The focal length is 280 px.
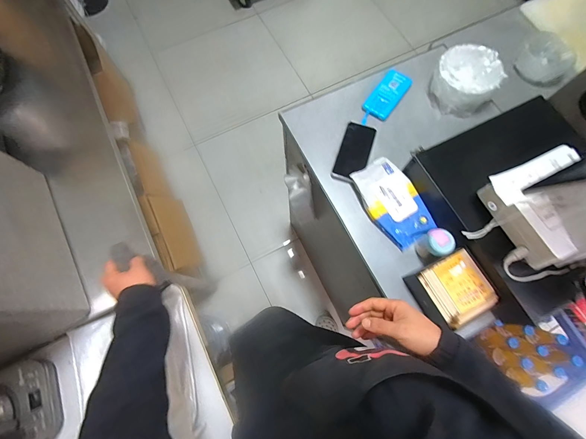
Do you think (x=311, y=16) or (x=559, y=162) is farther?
(x=311, y=16)

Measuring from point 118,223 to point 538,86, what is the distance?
1.248 metres

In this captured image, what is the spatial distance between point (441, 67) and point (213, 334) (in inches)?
43.11

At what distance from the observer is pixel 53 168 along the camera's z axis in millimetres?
794

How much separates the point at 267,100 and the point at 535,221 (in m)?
1.548

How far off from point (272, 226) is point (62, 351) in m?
1.046

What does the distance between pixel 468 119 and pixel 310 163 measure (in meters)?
0.404

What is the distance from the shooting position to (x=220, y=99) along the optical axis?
1.708m

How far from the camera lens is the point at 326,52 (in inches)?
64.11

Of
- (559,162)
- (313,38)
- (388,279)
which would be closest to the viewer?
(559,162)

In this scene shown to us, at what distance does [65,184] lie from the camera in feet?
2.552

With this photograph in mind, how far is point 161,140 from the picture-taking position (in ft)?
5.006

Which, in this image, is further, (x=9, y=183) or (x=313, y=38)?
(x=313, y=38)

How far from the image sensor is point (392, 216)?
1.950ft

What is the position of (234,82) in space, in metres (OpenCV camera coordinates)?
(-0.365, -0.851, 1.744)

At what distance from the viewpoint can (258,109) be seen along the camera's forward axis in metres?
1.694

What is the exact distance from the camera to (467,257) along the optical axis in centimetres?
53.7

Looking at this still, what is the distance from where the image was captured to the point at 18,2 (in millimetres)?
880

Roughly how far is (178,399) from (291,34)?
1890mm

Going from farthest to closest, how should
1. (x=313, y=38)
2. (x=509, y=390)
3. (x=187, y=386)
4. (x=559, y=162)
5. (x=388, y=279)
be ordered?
(x=313, y=38)
(x=187, y=386)
(x=388, y=279)
(x=559, y=162)
(x=509, y=390)

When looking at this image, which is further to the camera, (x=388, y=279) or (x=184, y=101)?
(x=184, y=101)

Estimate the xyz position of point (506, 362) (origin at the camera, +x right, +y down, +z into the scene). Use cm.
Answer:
(59.3, 39.9, 78.2)

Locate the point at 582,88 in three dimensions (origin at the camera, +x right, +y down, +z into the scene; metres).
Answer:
(0.531, -0.240, 0.516)
